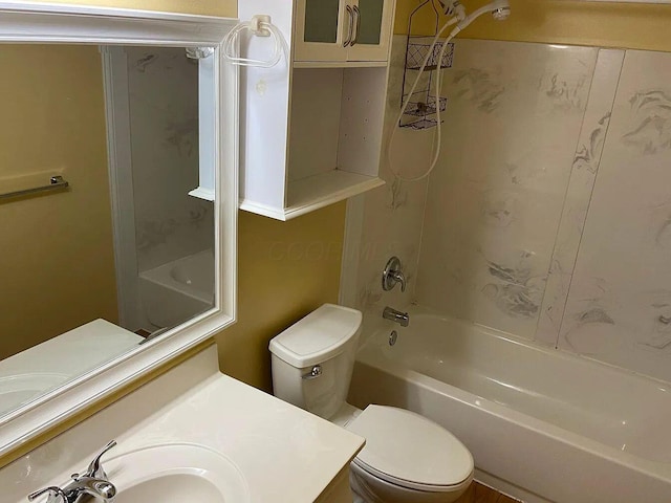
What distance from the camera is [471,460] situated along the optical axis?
1.73m

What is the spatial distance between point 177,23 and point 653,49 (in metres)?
1.75

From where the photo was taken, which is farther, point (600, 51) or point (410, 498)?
point (600, 51)

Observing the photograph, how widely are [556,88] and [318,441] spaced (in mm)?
1725

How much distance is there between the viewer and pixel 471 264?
106 inches

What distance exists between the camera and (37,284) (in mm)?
1092

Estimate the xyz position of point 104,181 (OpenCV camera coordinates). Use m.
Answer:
(-0.47, -0.14, 1.16)

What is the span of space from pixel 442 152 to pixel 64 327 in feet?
6.17

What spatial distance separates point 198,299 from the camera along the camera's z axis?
145cm

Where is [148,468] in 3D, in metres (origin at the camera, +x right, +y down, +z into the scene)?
(-0.39, 0.45, 1.18)

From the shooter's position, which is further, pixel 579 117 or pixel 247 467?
pixel 579 117

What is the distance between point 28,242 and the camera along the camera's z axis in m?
1.06

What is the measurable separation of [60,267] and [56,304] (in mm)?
72

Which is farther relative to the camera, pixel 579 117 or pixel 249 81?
pixel 579 117

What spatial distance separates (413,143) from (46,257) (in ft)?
5.35

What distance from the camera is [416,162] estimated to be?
2.47 metres

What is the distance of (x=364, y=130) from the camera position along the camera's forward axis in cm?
171

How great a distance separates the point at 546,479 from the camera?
2.04m

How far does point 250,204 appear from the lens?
142 centimetres

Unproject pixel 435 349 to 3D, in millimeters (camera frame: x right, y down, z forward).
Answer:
(488, 478, 2799)

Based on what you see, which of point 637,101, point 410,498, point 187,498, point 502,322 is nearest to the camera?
point 187,498

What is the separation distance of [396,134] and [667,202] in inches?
41.9

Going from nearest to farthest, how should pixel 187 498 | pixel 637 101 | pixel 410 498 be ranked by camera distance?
1. pixel 187 498
2. pixel 410 498
3. pixel 637 101
